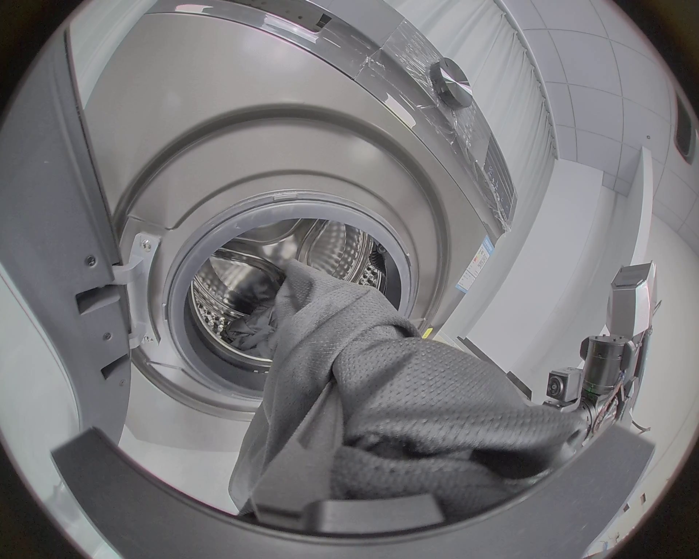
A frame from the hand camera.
**What's the z-distance of point (417, 321) from the camera?**
33 centimeters

**How far apart, point to point, are point (268, 243) and point (417, 321)?**
37 centimeters

**how far is point (217, 396) from point (381, 268) in real life**
34 centimeters

**Roughly how far is point (251, 343) from point (520, 256) in the actual scene?**
270 centimeters

**Would you say point (520, 256) is behind point (217, 396), depth-wise, from the camera's view?**
Yes

